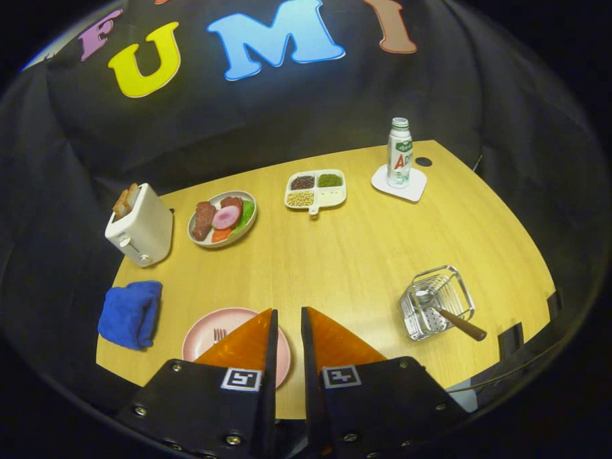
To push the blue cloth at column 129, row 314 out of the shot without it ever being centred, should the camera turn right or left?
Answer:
right
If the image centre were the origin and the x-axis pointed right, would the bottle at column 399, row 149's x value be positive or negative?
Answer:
positive
